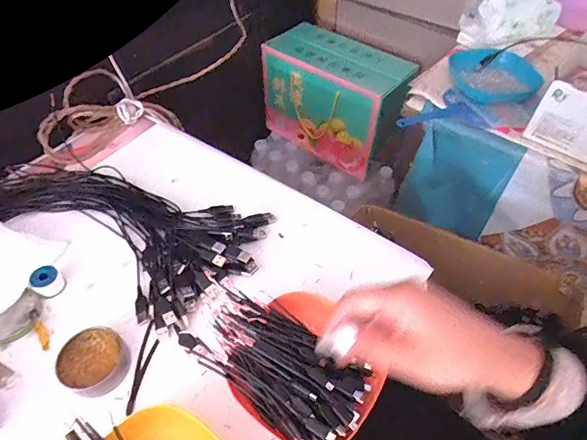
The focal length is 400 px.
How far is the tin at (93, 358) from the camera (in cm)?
41.0
